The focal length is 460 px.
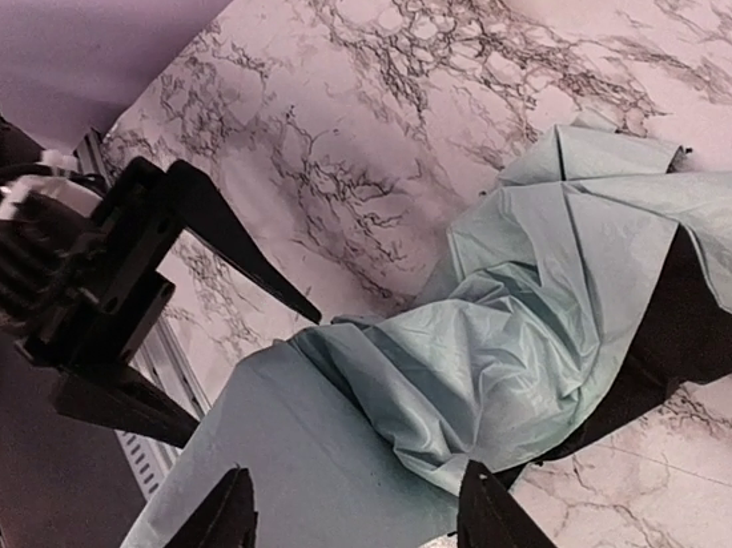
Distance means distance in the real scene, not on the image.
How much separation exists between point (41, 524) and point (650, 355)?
2.182 ft

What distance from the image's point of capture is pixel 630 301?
8.42 inches

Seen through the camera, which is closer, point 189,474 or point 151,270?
point 189,474

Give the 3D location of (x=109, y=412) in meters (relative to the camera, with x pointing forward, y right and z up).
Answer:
(0.158, -0.101, -0.056)

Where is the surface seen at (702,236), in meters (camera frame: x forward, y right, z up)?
(0.211, 0.189, 0.019)

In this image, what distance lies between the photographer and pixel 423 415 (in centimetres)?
19.4

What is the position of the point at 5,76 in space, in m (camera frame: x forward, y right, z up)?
(0.443, -0.483, 0.262)

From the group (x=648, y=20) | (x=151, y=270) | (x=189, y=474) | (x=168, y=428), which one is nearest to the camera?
(x=189, y=474)

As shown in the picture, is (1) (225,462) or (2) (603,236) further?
(2) (603,236)

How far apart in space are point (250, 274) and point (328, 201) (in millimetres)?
200

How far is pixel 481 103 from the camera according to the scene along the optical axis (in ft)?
1.12

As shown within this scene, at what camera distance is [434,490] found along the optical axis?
20.5 centimetres

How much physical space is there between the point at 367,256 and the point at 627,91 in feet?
0.80

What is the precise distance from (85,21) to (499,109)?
1.721 feet

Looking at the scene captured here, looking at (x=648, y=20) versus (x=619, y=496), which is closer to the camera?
(x=619, y=496)

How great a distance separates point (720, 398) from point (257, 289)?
356 millimetres

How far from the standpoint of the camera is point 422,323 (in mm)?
219

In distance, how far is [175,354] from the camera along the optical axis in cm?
39.8

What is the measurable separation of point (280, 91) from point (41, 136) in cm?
41.4

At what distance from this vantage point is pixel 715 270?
218 millimetres

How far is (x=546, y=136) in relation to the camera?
0.28 m

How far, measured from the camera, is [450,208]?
329 millimetres

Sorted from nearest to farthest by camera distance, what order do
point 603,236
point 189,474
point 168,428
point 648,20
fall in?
point 189,474 < point 168,428 < point 603,236 < point 648,20
